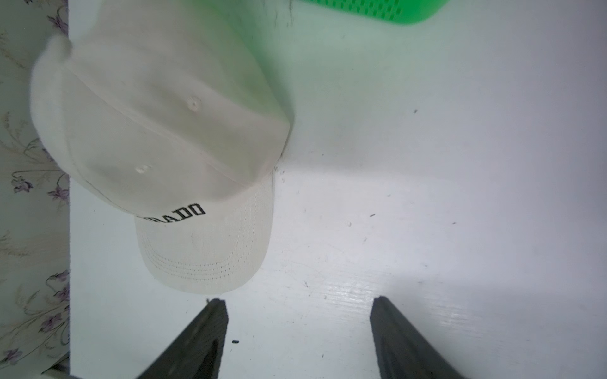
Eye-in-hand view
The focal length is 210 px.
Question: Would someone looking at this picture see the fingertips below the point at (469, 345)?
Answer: no

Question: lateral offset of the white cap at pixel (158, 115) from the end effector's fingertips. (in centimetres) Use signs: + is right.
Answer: -8.2

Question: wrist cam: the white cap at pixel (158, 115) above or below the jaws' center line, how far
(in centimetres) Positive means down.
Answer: -6.7

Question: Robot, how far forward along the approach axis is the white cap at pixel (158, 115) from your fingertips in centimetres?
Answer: 6.6

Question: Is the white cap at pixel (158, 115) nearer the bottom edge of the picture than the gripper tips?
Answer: no

